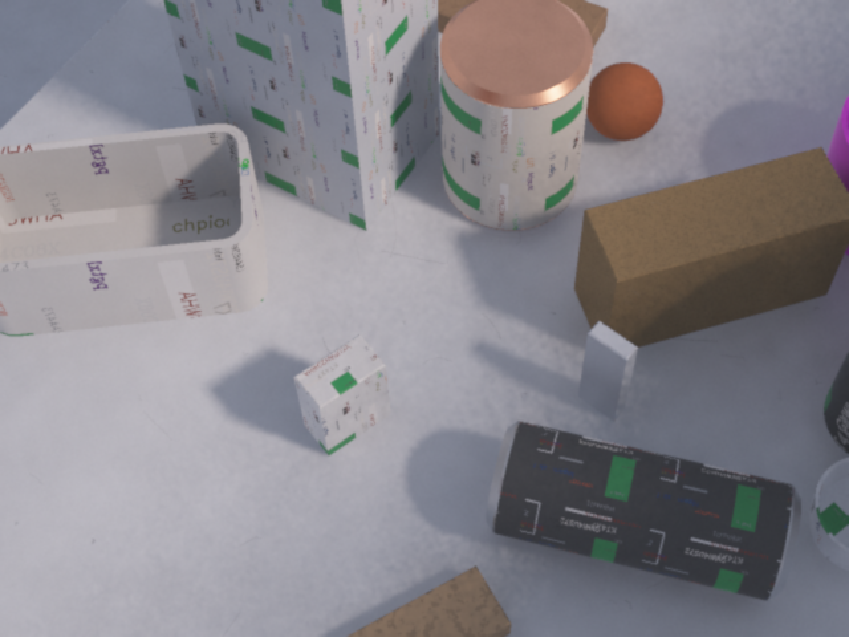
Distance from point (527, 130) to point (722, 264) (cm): 11.3
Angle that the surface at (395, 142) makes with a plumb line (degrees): 0
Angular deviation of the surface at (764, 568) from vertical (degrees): 38
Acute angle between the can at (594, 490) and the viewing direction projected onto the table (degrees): 72
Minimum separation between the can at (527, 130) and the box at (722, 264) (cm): 4.1
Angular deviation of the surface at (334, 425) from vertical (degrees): 0
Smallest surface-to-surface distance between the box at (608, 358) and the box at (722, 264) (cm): 1.7
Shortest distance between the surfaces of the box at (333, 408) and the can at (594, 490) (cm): 6.2
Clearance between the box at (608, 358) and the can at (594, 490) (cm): 2.7
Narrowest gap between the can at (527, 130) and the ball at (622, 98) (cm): 1.4
